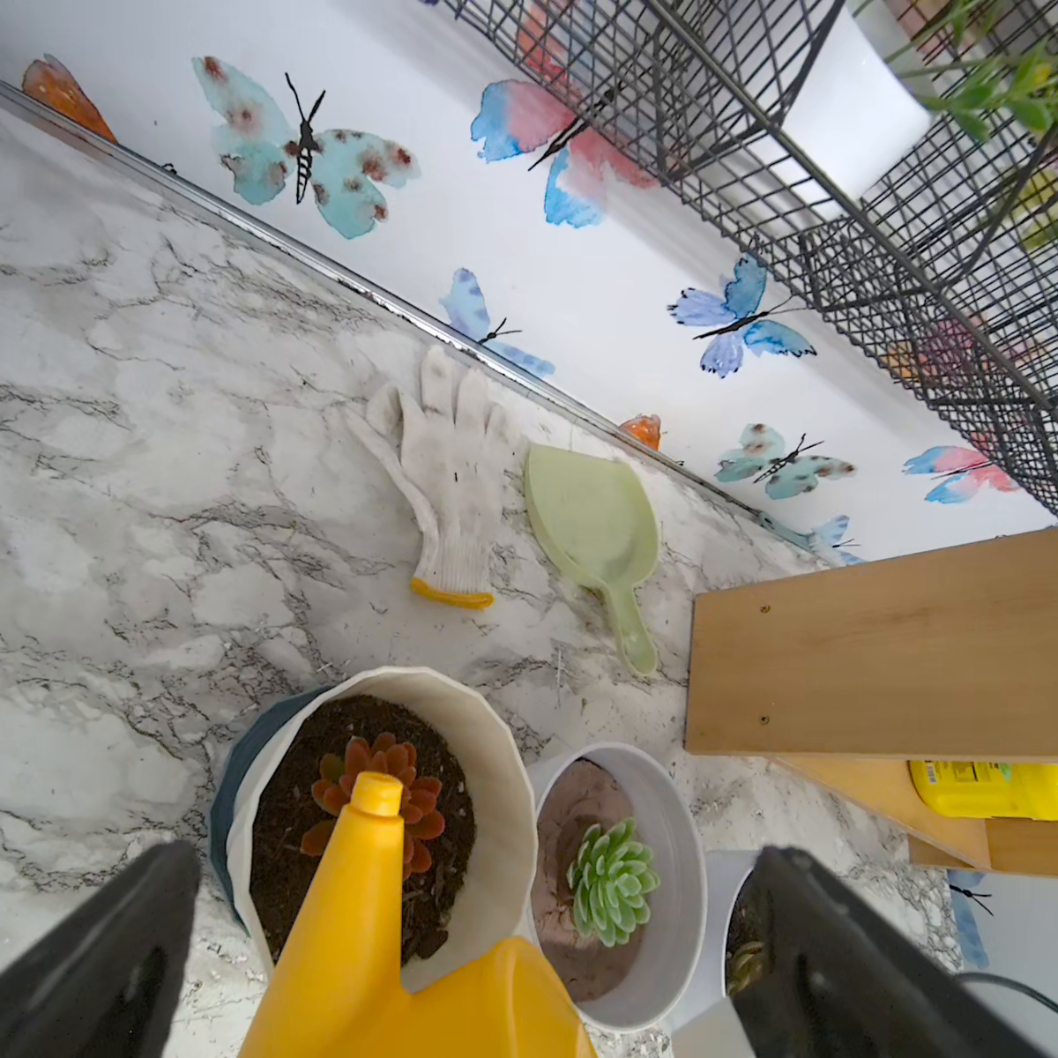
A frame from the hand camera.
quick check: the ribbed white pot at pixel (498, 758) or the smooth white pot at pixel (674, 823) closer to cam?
The ribbed white pot
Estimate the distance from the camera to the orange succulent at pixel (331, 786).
27.4 cm
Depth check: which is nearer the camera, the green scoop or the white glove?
The white glove
